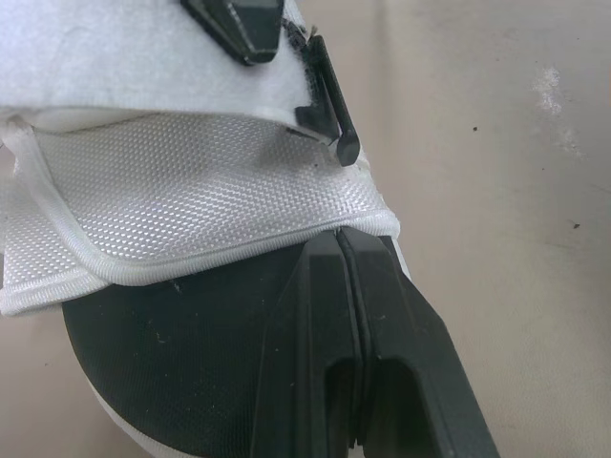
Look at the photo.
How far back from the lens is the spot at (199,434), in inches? 3.3 in
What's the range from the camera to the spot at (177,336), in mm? 94 mm
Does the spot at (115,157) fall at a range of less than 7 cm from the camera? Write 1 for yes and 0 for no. 0
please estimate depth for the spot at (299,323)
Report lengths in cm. 6.1 cm
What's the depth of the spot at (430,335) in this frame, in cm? 6.1 cm
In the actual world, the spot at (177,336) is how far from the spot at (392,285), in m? 0.057 m
